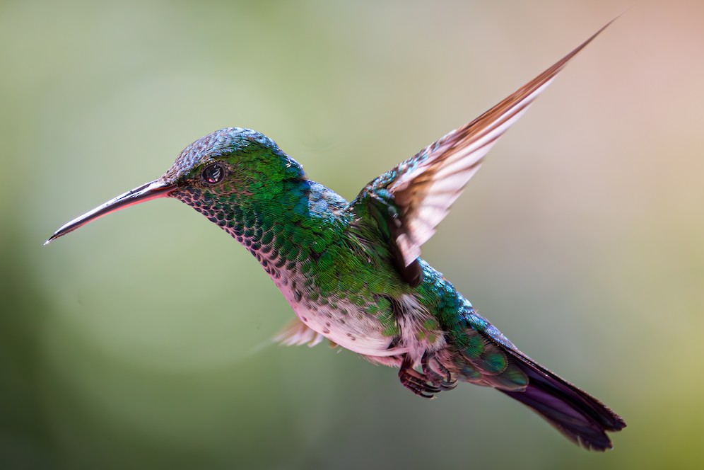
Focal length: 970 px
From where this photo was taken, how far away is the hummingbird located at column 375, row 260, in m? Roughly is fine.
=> About 0.15 meters
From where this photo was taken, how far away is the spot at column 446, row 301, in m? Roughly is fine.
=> About 0.16 meters
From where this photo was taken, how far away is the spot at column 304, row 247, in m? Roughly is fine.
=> About 0.15 meters
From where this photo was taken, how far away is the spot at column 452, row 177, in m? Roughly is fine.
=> About 0.13 meters
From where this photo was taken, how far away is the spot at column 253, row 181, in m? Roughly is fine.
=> About 0.14 meters
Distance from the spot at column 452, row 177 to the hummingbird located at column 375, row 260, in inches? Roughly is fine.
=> About 1 inch
